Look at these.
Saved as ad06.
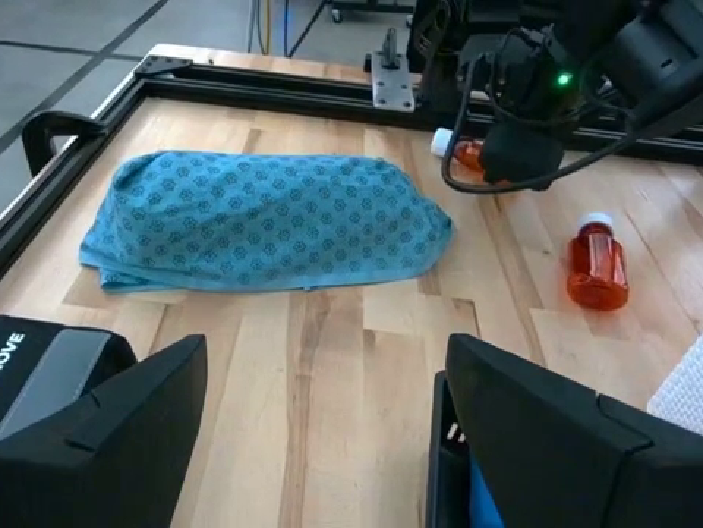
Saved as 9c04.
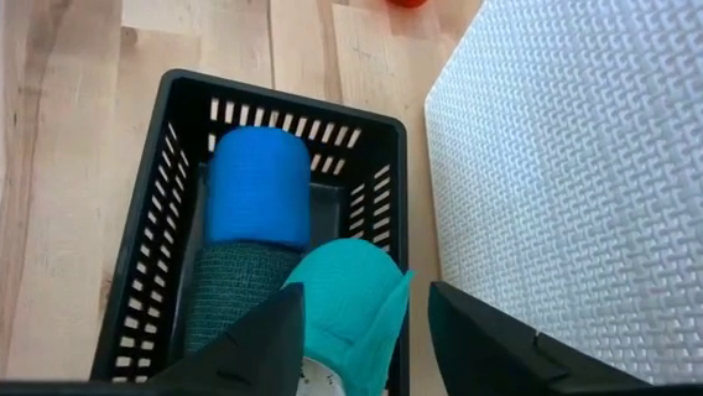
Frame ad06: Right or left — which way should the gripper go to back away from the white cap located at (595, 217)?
Left.
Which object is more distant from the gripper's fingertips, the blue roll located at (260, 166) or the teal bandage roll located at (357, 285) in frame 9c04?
The blue roll.
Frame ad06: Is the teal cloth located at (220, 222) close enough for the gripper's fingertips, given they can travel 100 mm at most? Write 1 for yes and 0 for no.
0
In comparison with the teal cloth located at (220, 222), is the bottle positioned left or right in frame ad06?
Right.
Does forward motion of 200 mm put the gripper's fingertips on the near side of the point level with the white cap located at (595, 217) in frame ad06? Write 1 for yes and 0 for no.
1
